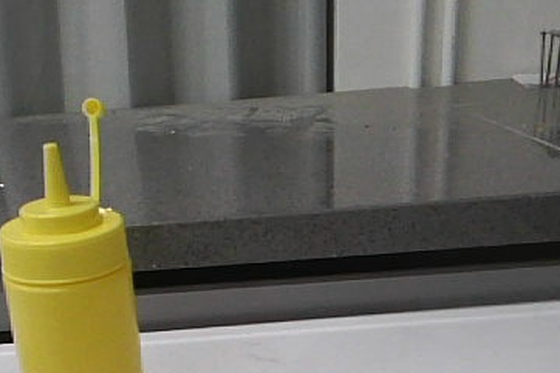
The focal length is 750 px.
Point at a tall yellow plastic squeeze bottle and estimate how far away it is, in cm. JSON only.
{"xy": [65, 249], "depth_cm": 33.2}
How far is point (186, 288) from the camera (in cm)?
60.2
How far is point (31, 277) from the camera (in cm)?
34.0
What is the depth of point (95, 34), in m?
1.168
